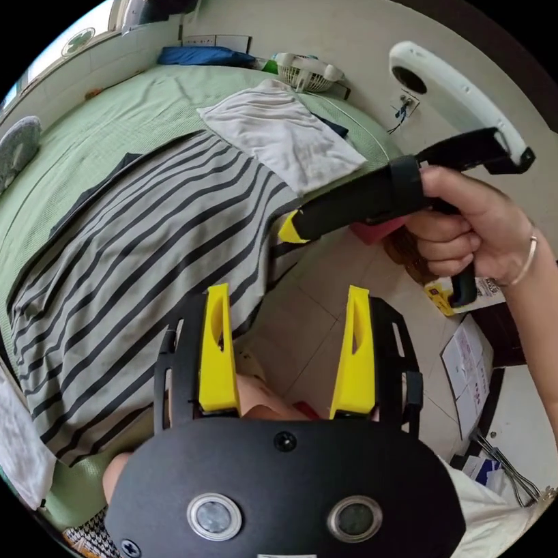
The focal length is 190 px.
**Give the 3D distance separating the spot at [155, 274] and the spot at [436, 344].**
1.322 m.

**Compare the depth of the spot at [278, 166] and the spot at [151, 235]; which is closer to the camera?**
The spot at [151, 235].

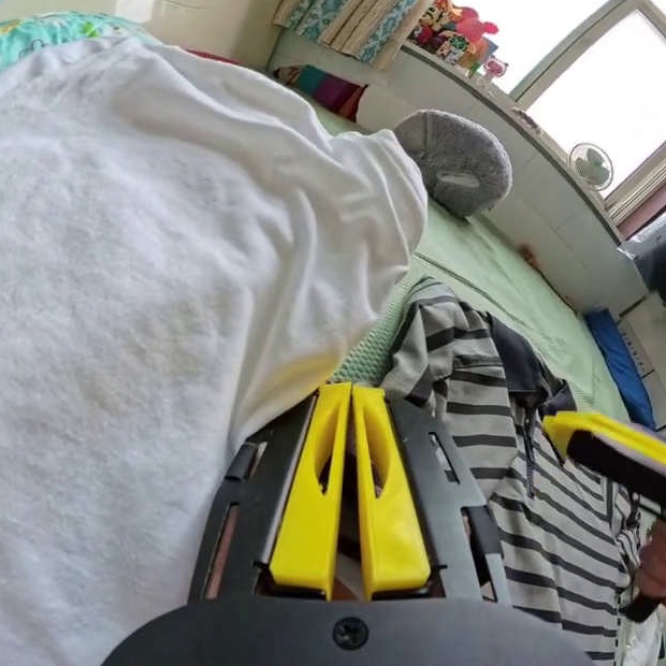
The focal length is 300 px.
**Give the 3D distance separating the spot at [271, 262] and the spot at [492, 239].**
1.123 m.

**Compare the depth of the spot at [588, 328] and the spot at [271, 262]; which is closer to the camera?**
The spot at [271, 262].

